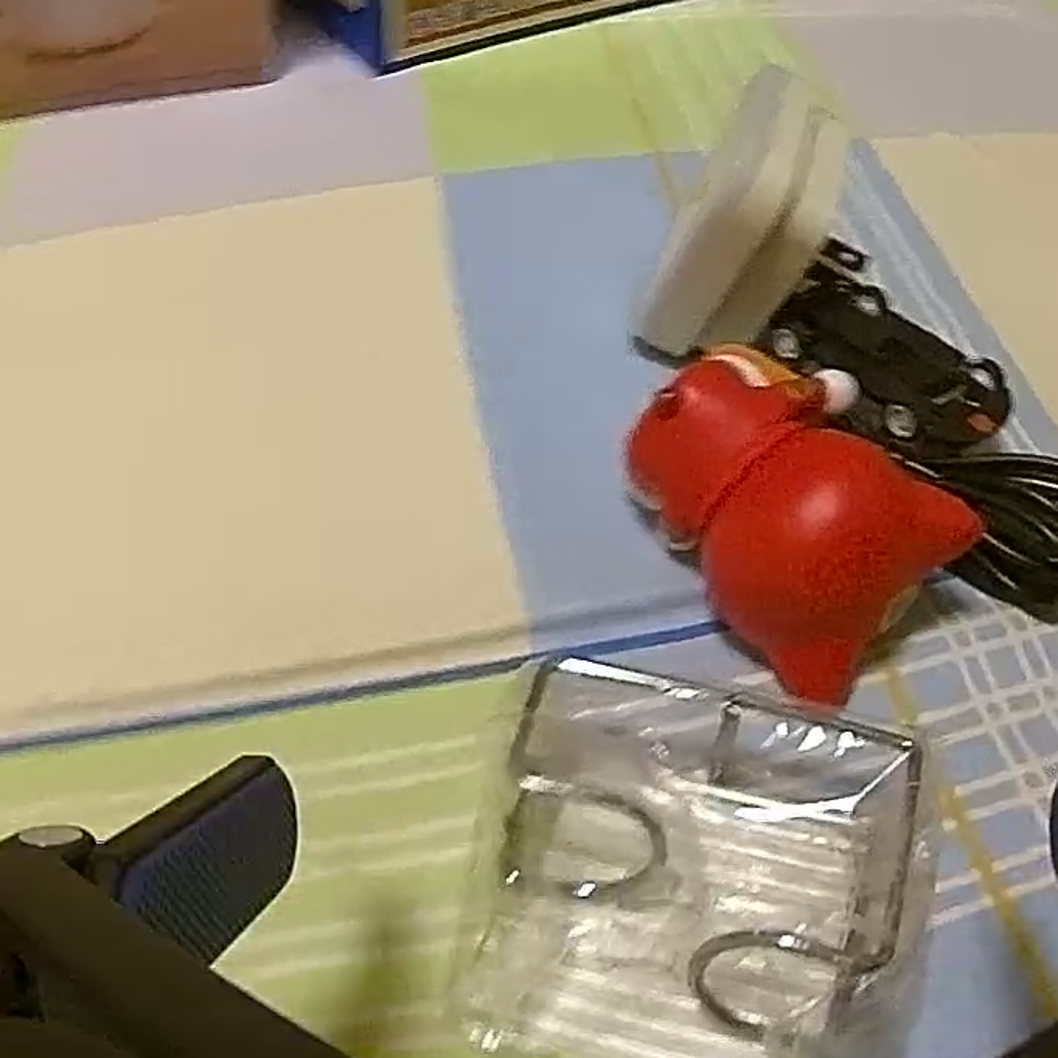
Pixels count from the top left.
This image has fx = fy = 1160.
(1) How long does the red cat figurine measure from end to end? In cm, please. Digits only.
Solution: 6.6
(2) Ignore everything else; how wide is the red cat figurine? In cm, please. Digits only.
Solution: 4.3
